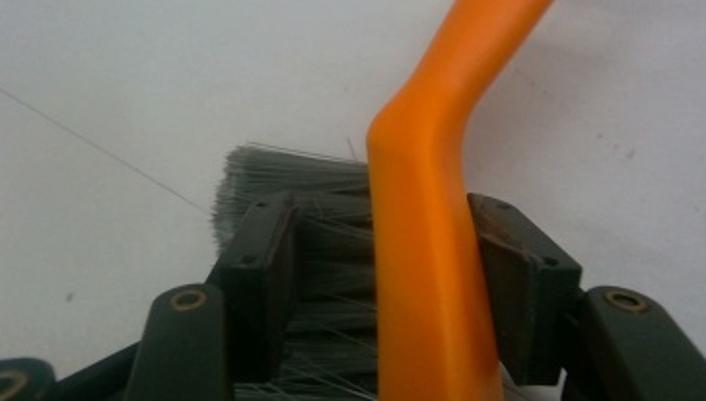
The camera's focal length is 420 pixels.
Query: Find the distance between the brush at <426, 263> and the camera. No need to be exact. Say it as you would aloud.
Result: Eight centimetres.
Query: How far back from the lens is pixel <203, 178>? No need to be exact. Say it as you would aloud.
Result: Fifteen centimetres.
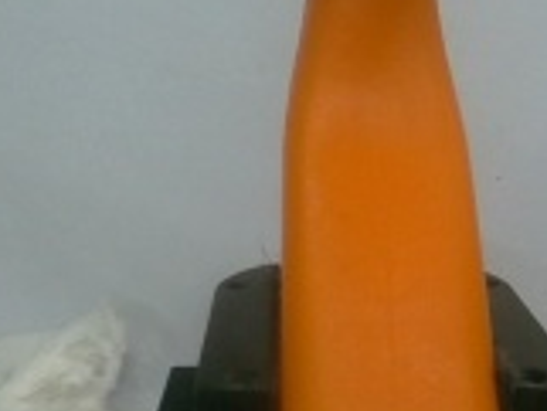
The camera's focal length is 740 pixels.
Query: Find the distance between pixel <35, 341> and the camera. No need to be exact. Say it as you would aloud.
Result: Eighteen centimetres.
Query: How far back from the lens is pixel <304, 276>? No need to be exact. Say it as you would aloud.
Result: Eight centimetres.
